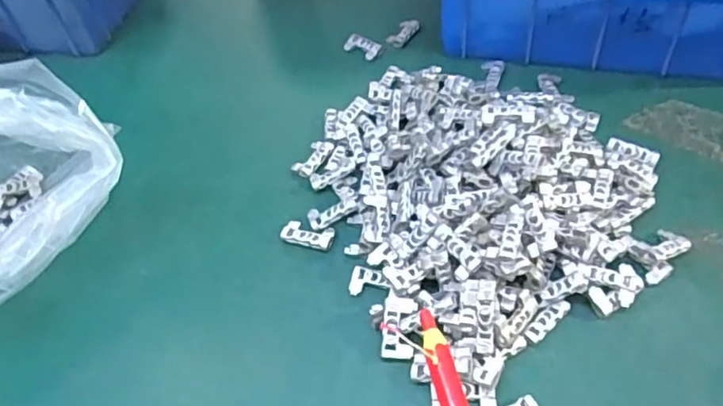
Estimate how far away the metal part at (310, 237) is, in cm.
35.4
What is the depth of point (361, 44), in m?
0.468
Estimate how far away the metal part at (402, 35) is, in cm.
47.8
